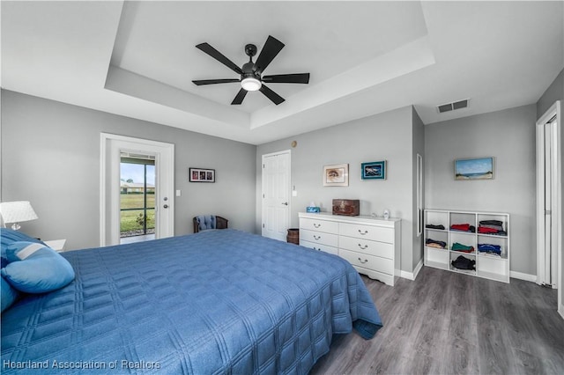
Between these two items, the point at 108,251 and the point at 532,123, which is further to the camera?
the point at 532,123

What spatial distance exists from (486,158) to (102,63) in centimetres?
500

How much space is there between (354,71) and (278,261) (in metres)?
2.36

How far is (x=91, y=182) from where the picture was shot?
10.2 ft

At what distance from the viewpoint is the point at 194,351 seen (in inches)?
30.8

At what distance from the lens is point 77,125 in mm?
3006

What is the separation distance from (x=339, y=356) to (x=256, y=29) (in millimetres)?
2822

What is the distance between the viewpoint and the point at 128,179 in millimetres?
3654

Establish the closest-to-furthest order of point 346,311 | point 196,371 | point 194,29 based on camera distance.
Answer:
point 196,371 < point 346,311 < point 194,29

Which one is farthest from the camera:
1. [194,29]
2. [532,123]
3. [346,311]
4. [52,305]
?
[532,123]

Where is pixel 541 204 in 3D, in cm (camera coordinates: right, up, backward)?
(332, -22, -273)

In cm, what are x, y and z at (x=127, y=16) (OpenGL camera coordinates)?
(-133, 147, -183)

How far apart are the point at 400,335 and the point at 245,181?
161 inches

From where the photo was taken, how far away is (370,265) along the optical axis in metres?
2.97

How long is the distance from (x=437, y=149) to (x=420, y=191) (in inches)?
33.5

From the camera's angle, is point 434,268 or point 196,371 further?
point 434,268

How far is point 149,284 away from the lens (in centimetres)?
128

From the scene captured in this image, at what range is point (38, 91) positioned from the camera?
2592 millimetres

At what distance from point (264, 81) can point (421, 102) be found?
2.19 metres

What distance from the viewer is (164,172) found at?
386 cm

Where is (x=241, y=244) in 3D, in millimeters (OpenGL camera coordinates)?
(-425, -590, -2217)

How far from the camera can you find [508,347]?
1684 millimetres

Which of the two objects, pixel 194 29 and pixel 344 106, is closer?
pixel 194 29
